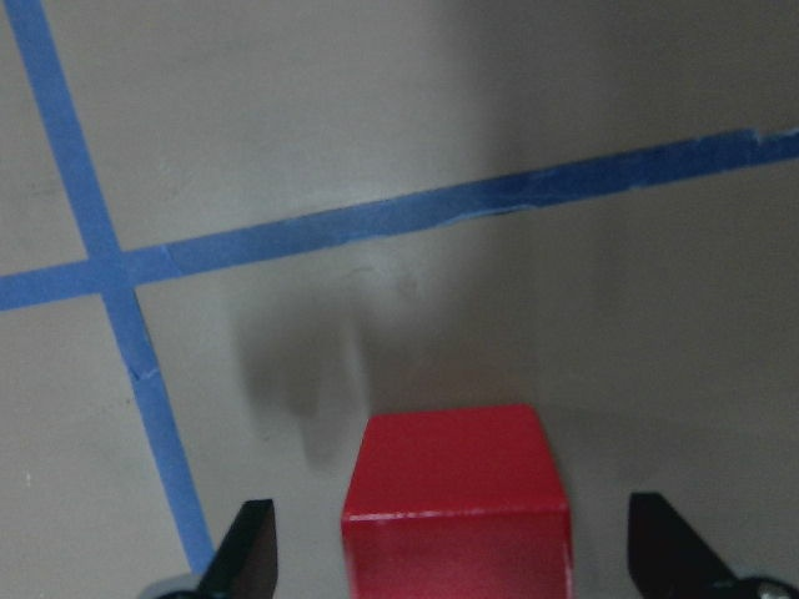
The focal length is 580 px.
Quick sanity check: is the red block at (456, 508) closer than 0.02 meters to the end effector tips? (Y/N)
N
